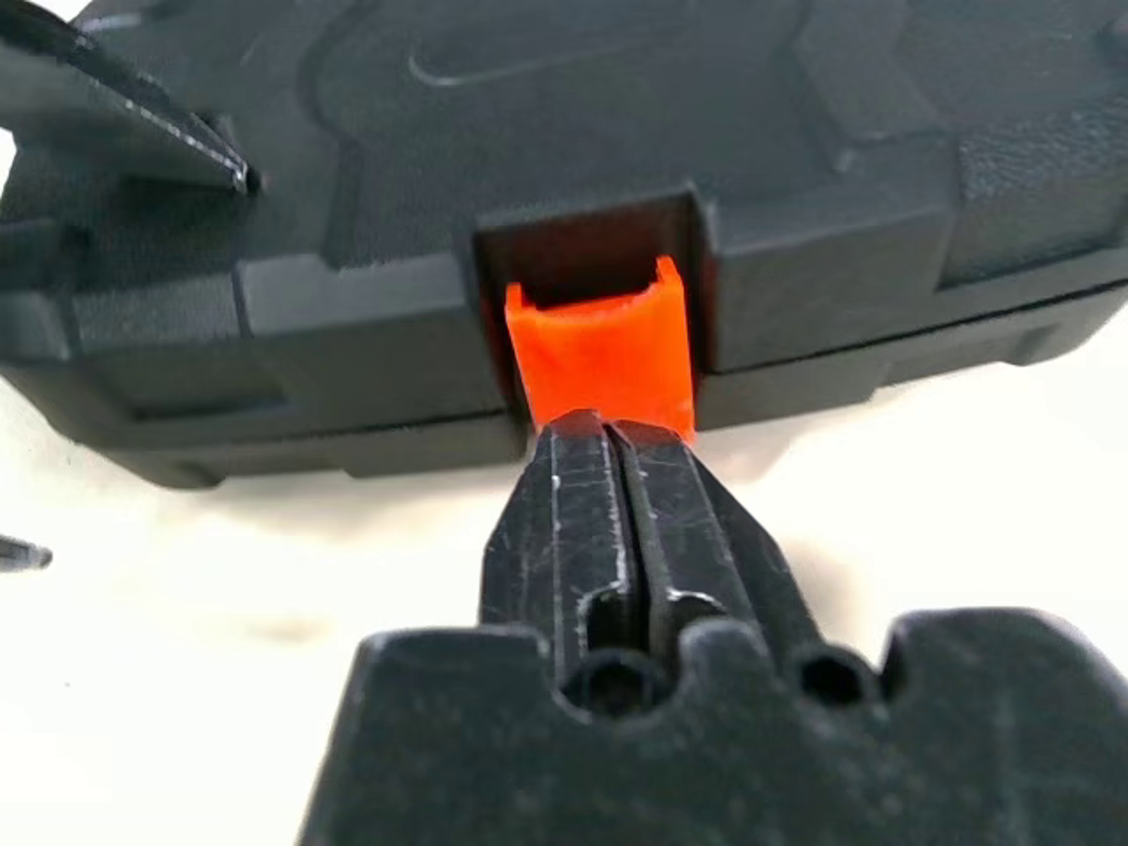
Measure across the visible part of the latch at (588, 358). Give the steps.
Real size ≈ 2.8 cm
Opposite edges: (519, 366), (689, 348)
Size in pixels = √((689 - 519)² + (366 - 348)²) = 171 px
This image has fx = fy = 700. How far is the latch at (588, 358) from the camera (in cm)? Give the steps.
Distance = focal length · real size / size in pixels = 700 · 2.8 / 171 = 11.5 cm
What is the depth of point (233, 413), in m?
0.131
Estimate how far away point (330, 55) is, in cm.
14.7
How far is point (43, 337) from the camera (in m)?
0.122
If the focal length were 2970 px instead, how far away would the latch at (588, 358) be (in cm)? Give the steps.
Distance = focal length · real size / size in pixels = 2970 · 2.8 / 171 = 48.6 cm
